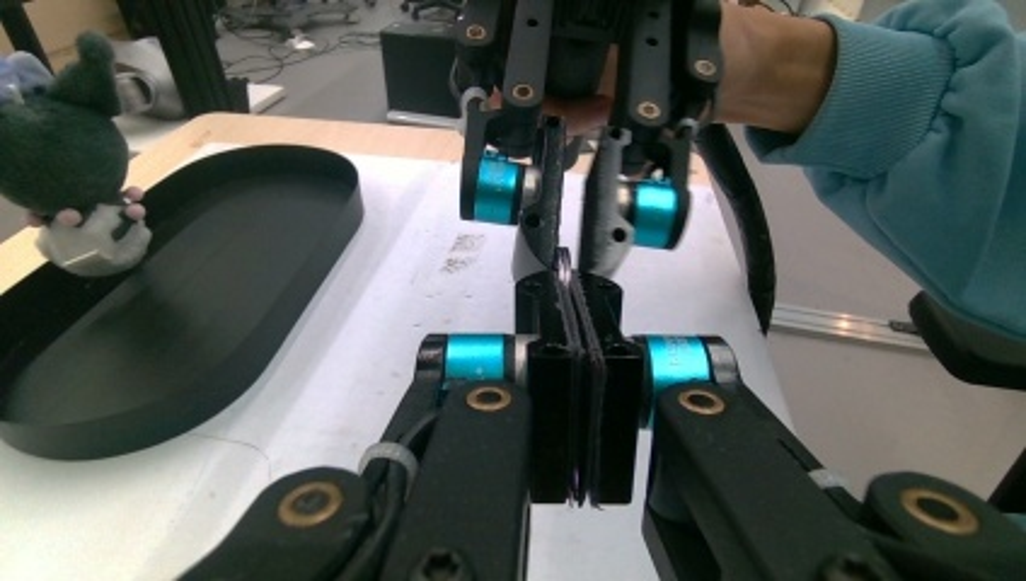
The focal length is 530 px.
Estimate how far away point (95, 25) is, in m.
2.51
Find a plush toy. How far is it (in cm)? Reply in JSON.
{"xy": [61, 141], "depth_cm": 26.7}
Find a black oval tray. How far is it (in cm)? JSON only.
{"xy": [136, 347], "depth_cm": 31.4}
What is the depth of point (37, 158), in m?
0.26
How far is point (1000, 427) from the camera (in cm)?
111.1
